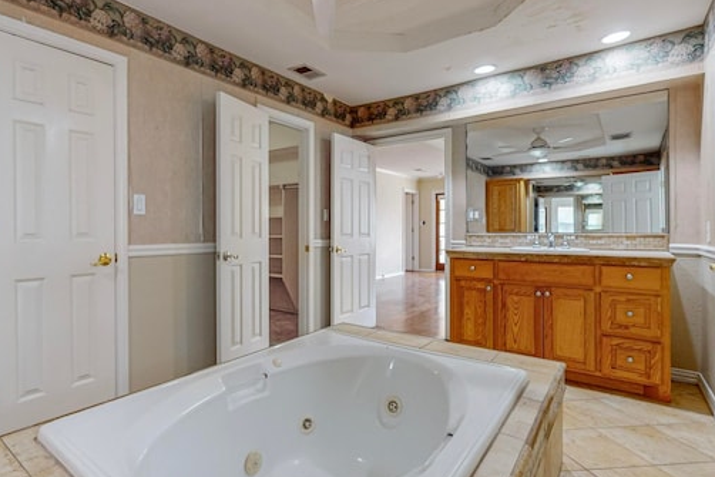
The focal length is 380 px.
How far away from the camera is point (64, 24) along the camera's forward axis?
2007 millimetres

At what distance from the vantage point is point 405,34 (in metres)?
2.61

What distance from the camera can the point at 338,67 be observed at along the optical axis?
2.97 m

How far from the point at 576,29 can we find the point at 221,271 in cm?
271

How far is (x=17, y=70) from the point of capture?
72.5 inches

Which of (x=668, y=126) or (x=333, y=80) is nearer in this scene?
(x=668, y=126)

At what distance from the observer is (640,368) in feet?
7.18

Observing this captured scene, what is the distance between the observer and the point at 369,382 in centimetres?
162

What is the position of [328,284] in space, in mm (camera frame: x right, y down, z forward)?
(-270, 434, 3700)

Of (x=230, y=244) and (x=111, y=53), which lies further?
(x=230, y=244)

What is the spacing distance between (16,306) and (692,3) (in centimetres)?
379

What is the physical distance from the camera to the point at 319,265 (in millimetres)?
3642

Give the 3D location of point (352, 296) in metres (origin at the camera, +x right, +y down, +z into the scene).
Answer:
(-0.04, 0.57, 3.79)

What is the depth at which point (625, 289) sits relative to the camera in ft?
7.28

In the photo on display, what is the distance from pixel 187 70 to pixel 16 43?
2.86 feet

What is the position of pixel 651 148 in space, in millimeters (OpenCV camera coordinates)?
(2052, -626, 2551)

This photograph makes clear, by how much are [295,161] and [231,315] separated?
2649mm

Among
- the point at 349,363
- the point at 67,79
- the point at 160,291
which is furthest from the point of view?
the point at 160,291

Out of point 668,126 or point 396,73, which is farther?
point 396,73

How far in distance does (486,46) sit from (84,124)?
8.11 ft

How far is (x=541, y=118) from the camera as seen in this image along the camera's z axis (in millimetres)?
2979

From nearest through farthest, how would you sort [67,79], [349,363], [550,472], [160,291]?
[550,472] < [349,363] < [67,79] < [160,291]

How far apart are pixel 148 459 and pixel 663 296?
2.55 metres
